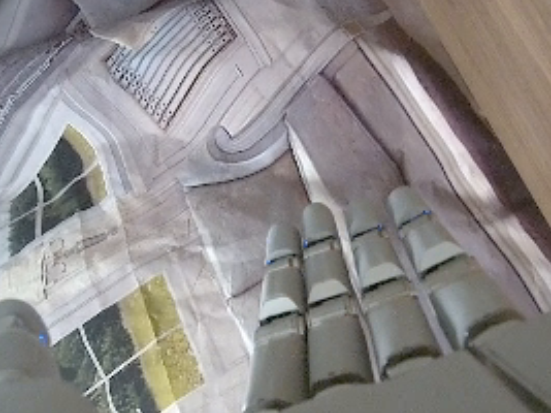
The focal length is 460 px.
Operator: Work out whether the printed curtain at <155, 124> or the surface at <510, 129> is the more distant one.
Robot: The printed curtain at <155, 124> lies farther out.
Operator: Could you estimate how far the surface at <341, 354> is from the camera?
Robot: I'd estimate 11.6 cm.
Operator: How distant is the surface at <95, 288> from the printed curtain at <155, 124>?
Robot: Straight line: 25.5 cm.
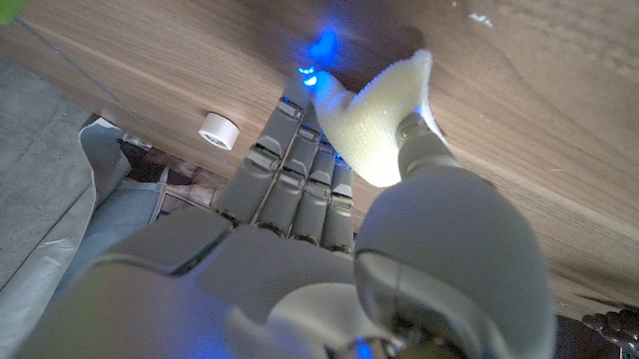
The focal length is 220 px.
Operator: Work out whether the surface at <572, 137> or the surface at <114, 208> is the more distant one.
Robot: The surface at <114, 208> lies farther out.
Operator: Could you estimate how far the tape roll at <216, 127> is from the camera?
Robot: I'd estimate 26.3 cm.
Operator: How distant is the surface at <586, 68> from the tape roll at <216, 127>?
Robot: Straight line: 29.0 cm.
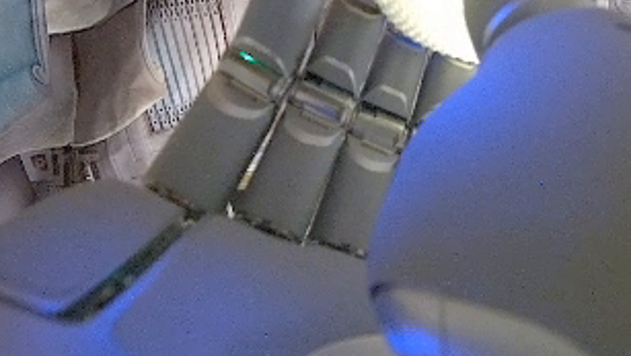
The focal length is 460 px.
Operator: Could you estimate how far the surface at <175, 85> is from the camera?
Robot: I'd estimate 69.0 cm.
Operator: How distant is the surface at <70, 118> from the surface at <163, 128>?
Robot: Straight line: 15.4 cm.
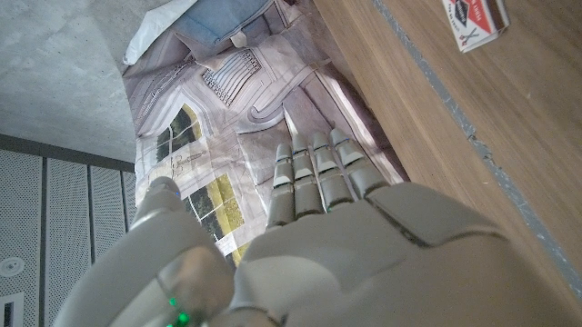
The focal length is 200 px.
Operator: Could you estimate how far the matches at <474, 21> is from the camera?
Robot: I'd estimate 15.8 cm.
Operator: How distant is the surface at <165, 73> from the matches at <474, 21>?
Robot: Straight line: 92.7 cm.
